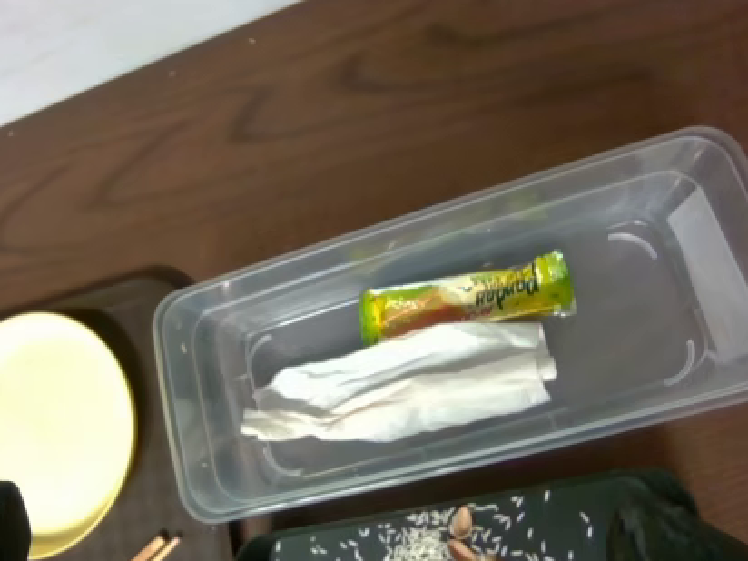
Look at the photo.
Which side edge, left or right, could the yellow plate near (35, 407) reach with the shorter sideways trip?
Left.
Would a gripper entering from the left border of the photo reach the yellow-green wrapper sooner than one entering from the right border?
No.
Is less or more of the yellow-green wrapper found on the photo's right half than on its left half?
More.
